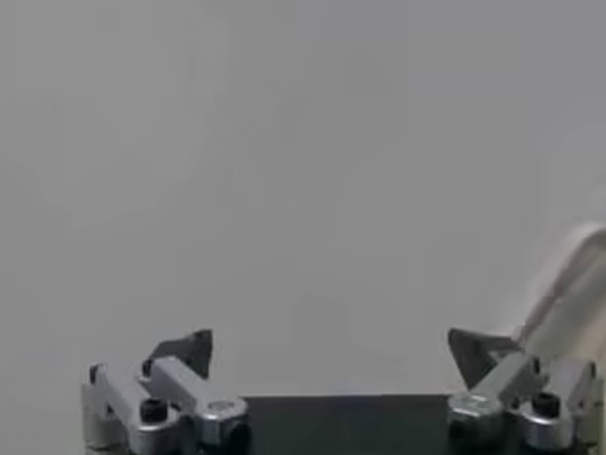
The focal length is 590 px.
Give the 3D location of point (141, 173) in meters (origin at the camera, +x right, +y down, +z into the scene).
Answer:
(-0.146, -0.049, 0.530)

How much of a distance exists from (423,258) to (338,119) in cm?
15.4

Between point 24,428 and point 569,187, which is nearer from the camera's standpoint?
point 24,428

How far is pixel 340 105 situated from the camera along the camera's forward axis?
55.9 cm

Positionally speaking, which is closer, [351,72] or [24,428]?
[24,428]

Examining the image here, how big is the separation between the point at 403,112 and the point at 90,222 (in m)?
0.30

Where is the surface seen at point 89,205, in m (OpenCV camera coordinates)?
(-0.190, -0.019, 0.523)

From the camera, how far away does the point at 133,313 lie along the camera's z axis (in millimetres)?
522

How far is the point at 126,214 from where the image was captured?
52.7 cm

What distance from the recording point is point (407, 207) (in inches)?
22.15

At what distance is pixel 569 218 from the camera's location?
55.9 cm

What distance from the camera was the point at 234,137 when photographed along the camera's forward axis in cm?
55.2

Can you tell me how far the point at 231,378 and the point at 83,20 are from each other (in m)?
0.35

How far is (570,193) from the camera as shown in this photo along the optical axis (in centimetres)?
56.1

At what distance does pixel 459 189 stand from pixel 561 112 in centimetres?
12.5

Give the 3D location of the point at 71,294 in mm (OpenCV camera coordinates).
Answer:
(-202, 58, 516)

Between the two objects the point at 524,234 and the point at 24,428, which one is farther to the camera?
the point at 524,234

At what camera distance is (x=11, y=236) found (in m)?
0.52

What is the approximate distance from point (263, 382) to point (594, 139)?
1.272 feet

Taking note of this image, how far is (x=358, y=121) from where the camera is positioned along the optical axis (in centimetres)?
55.9

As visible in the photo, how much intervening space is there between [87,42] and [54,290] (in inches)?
8.81
